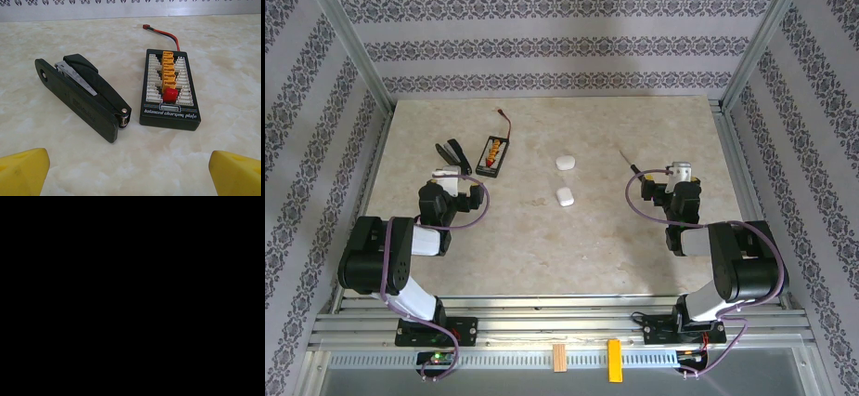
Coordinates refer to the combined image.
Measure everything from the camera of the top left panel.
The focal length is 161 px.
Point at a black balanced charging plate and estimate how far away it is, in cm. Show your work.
Pixel: (169, 92)
Edge pixels: (143, 86), (194, 91)
Size in pixels = √((194 - 143)² + (91 - 86)²) = 51 px
True size ≈ 6.7 cm
Distance from the camera = focal length · true size / size in pixels = 161 · 6.7 / 51 = 21.2 cm
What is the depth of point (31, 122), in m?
0.19
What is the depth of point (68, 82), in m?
0.19
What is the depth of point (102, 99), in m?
0.18
